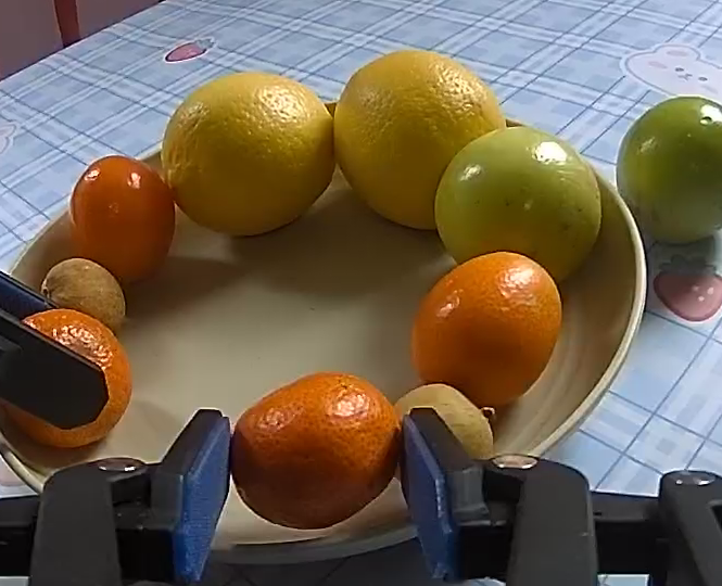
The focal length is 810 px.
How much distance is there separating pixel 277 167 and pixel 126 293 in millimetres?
68

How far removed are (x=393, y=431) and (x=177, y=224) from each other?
173 mm

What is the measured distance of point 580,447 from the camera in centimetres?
20.1

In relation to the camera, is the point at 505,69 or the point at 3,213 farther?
the point at 505,69

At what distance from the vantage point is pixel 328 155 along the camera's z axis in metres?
0.267

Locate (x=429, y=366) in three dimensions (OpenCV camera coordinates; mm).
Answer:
(17, 18, 198)

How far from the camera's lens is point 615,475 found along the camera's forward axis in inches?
7.55

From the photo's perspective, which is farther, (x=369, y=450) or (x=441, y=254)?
(x=441, y=254)

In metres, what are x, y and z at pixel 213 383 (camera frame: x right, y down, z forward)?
(-0.043, 0.027, 0.232)

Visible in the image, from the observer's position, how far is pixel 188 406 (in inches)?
8.90

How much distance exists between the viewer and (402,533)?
144 mm

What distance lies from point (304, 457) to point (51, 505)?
0.198 feet

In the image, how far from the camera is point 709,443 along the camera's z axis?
19.3 centimetres

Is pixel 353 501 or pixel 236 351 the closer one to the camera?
pixel 353 501

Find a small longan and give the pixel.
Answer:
(451, 413)

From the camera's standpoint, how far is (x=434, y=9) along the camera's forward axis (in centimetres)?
44.4

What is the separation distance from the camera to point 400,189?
0.247 meters

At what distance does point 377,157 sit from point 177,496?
16.4cm
